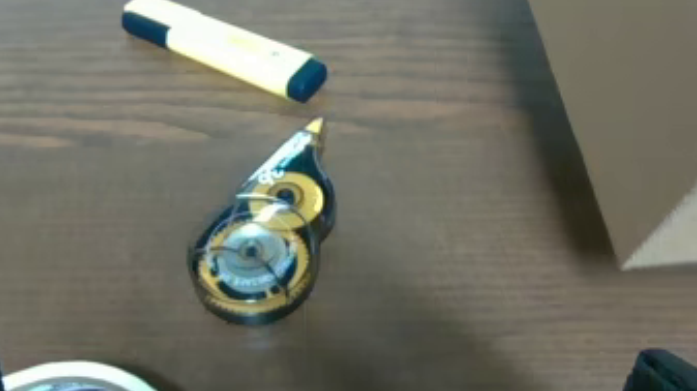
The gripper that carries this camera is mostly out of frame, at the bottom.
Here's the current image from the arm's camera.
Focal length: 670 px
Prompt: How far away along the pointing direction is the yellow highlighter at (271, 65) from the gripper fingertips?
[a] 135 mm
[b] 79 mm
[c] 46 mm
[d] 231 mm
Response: d

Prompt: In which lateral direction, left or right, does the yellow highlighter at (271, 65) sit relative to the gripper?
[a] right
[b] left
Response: b

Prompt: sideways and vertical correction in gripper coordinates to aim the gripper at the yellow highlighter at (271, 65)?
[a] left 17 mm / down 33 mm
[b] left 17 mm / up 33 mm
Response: a

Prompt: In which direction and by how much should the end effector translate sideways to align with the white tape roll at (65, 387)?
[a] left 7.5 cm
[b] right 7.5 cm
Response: a

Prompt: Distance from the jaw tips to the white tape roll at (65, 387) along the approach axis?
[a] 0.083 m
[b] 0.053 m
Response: a

